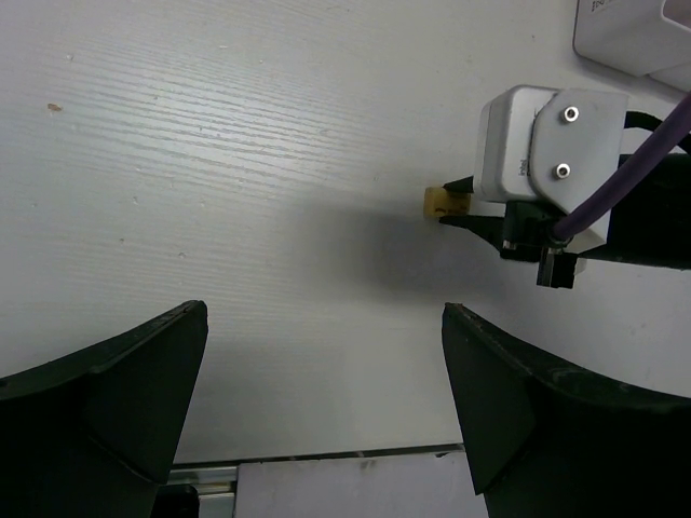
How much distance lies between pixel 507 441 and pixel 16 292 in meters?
0.256

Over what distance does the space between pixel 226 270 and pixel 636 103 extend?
408 millimetres

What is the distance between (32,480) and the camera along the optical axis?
68 millimetres

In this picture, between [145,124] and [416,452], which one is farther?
[416,452]

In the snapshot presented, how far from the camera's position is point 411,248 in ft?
1.047

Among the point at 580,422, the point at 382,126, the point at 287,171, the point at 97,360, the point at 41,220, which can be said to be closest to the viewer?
the point at 580,422

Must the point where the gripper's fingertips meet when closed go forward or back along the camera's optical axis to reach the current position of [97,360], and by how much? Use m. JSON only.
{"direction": "back", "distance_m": 0.060}

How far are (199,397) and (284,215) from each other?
130mm

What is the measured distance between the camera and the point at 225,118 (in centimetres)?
26.4

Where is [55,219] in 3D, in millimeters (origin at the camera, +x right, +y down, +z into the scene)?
(-158, -24, 235)

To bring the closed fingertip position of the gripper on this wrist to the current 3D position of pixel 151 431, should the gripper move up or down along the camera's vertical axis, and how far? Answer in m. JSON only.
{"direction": "down", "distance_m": 0.026}

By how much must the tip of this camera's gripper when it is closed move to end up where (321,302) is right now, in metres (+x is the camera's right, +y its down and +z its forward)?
(-0.006, 0.011, 0.147)

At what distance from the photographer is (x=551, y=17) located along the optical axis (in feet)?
1.158

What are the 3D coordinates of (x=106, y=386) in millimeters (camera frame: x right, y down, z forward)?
(-48, 26, 87)

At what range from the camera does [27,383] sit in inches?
2.98

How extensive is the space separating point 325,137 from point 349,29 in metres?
0.077

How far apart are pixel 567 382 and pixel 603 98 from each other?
0.115 m

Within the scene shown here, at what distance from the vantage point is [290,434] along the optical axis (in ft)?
0.967

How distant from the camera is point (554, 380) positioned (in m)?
0.078

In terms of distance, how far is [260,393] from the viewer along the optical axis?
28.5 cm

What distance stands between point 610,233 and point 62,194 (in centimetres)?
29.0

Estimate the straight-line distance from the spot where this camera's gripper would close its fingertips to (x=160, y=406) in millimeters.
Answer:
60

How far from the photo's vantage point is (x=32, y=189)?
0.230m

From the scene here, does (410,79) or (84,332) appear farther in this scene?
(410,79)

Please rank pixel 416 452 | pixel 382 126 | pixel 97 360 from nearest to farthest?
pixel 97 360
pixel 382 126
pixel 416 452

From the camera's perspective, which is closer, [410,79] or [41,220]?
[41,220]

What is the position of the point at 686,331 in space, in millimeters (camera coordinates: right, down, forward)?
(374, 74, 450)
